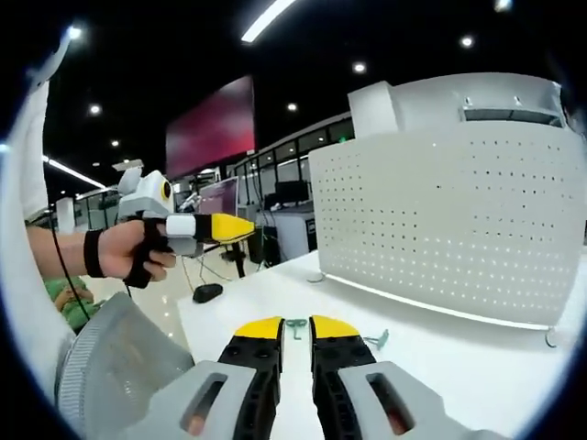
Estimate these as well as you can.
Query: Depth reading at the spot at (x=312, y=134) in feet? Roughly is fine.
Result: 14
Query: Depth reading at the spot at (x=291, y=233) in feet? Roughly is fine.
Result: 9
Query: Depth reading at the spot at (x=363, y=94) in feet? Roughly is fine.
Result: 8
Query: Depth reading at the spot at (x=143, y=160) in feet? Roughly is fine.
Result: 12
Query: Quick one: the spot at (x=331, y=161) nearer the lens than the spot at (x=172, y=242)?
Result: No
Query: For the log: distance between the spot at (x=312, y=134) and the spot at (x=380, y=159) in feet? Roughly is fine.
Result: 14
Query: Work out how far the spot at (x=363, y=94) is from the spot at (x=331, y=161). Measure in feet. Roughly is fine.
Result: 9
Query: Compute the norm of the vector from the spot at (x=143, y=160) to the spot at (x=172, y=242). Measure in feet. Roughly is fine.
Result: 18
